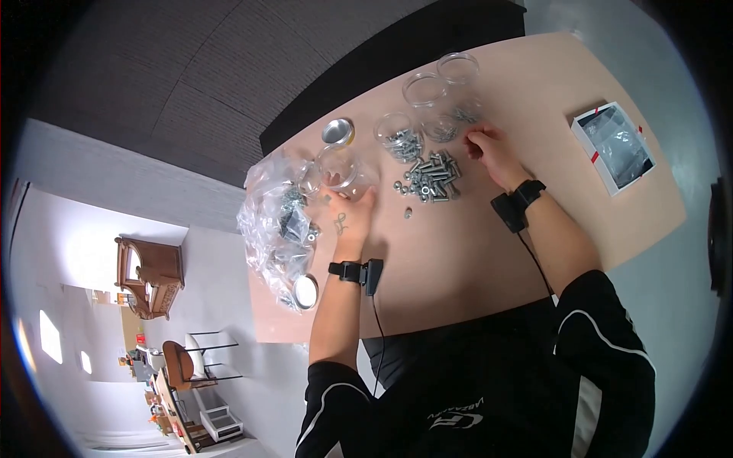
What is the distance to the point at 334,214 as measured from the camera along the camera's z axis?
0.44 meters

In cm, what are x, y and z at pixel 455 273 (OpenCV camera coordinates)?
(16.2, 6.7, 41.5)

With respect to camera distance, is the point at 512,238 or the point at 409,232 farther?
the point at 409,232

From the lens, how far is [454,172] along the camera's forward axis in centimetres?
44.6

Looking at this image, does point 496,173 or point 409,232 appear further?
point 409,232

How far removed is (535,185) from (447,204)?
0.18m

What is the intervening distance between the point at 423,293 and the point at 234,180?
1618 mm

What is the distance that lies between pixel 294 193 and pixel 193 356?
2.27m

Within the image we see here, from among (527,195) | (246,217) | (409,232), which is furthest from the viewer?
(246,217)

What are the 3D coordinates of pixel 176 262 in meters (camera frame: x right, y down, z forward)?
(-3.410, 0.450, 3.149)

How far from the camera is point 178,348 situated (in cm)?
142.3

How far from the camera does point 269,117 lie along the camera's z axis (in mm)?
1336

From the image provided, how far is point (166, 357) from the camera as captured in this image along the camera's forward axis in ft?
4.35

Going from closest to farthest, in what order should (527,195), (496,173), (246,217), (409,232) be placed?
(527,195), (496,173), (409,232), (246,217)

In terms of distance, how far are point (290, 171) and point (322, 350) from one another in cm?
53.5

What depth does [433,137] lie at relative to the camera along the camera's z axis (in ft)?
1.57

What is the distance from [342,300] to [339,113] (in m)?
0.54

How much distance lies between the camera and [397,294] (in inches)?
18.21

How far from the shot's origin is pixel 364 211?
444 millimetres

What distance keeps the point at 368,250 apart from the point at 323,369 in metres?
0.27

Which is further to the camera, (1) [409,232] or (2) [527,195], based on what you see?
(1) [409,232]

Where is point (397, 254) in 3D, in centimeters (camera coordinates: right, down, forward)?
(6.0, 3.6, 48.3)

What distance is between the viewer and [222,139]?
1.25 metres
